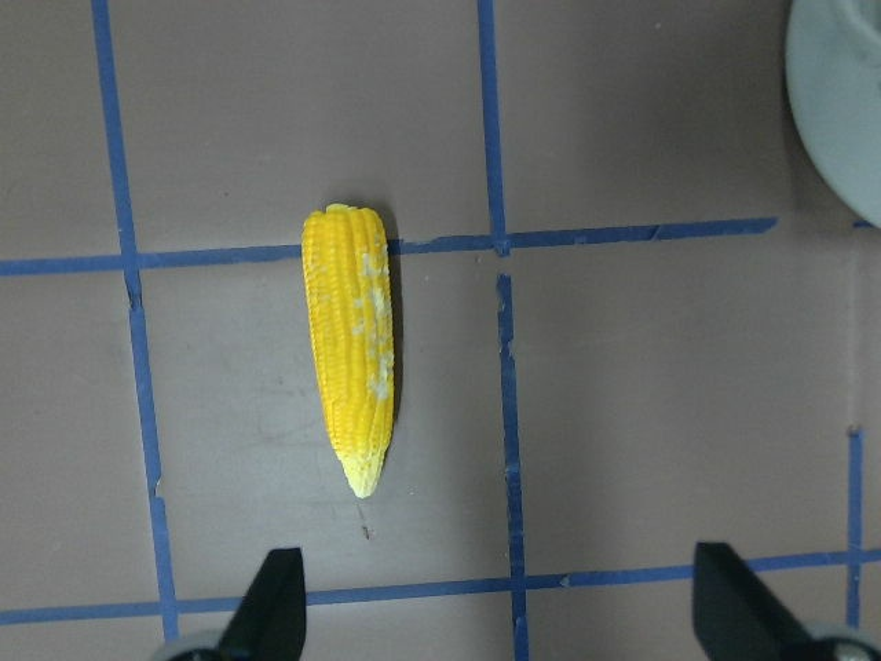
**Question:** How wide should I open the fingers to get around the corn near 344,240? A rough figure will do.
**Answer:** 48 mm, roughly.

**Question:** What size is the corn near 344,240 along its longest edge? A rough figure will do.
**Answer:** close to 183 mm

